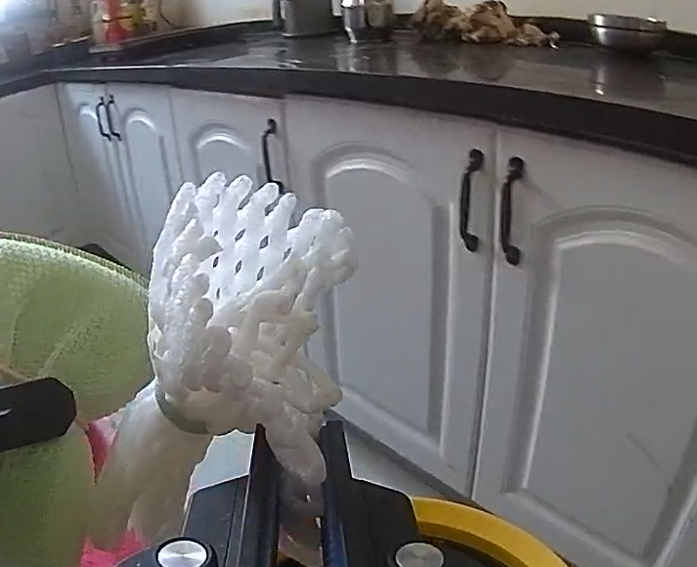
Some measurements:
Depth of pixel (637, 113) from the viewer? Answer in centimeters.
48.4
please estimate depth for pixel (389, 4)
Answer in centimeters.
111.5
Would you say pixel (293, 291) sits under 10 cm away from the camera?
no
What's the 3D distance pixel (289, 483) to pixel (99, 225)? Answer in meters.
1.952
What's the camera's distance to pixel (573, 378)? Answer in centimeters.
67.8
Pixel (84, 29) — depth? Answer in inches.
83.8
